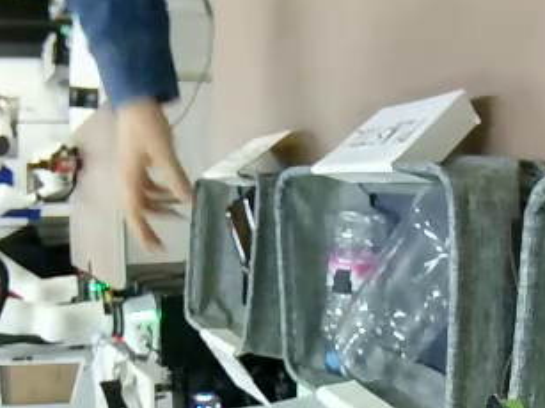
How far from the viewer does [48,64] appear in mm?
5526

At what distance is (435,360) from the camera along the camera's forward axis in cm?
56.8

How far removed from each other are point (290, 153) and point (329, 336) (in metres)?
0.291

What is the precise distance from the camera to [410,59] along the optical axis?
613mm

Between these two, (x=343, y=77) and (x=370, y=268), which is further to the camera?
(x=343, y=77)

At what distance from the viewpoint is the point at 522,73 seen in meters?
0.480

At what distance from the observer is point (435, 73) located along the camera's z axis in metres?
0.581

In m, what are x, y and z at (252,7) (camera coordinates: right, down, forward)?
(-0.030, -0.304, 0.969)

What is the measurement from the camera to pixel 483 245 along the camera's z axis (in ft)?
1.385

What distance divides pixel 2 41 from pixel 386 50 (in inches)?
230.18

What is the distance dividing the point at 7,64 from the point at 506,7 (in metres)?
5.947

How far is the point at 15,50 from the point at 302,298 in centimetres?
582.9

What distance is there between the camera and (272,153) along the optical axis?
897 mm

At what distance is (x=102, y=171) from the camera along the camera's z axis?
2.093 meters

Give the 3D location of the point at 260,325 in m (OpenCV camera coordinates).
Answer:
(-0.014, 0.137, 0.719)

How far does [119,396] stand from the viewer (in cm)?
210.4

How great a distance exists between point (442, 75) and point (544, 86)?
0.125 metres

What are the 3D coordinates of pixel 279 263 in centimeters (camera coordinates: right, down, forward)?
(0.7, 6.2, 67.3)

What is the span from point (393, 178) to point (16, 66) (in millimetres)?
5892
